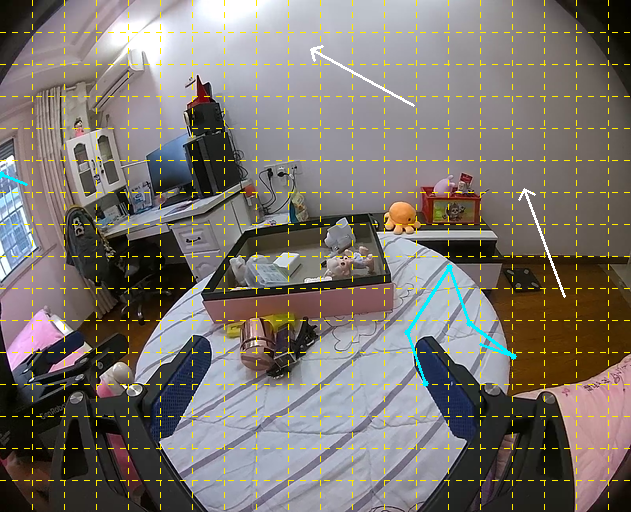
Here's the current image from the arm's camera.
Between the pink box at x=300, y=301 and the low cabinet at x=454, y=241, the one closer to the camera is the pink box.
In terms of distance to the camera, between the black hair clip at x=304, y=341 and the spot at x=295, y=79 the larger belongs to the spot at x=295, y=79.
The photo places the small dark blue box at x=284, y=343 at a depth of 10.7 inches.
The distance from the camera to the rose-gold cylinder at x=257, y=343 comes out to 10.6 inches.
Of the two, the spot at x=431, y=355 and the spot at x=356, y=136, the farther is the spot at x=356, y=136.
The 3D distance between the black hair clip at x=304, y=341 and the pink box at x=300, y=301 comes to 2.2 inches.
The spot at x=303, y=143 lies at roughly 52.6 inches from the camera.
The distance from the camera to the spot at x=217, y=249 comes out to 49.2 inches.
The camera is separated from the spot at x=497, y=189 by 45.1 inches.
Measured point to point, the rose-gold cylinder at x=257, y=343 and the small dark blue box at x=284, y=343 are 1.3 inches apart.
